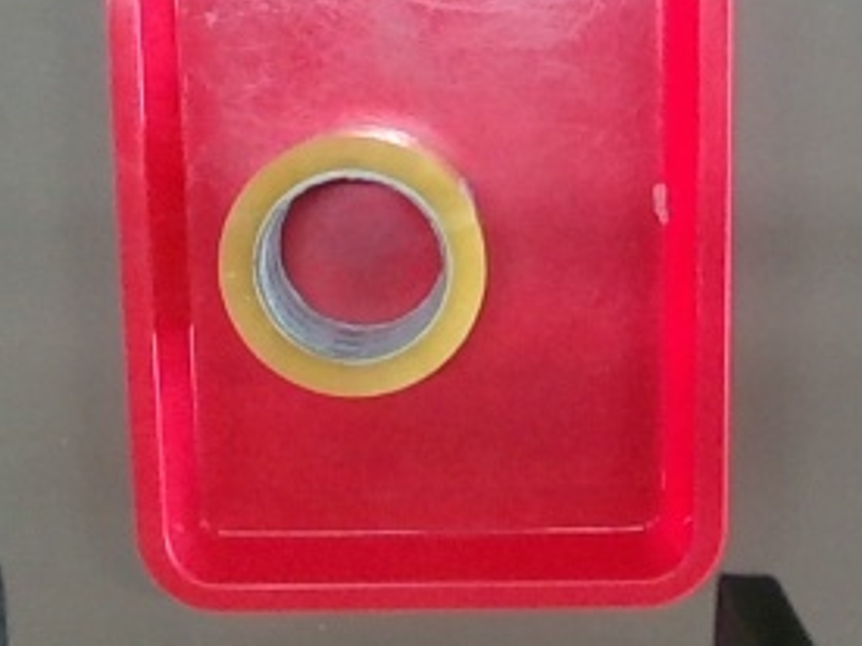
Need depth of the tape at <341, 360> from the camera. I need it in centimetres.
51.0cm
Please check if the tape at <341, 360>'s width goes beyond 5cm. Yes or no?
yes
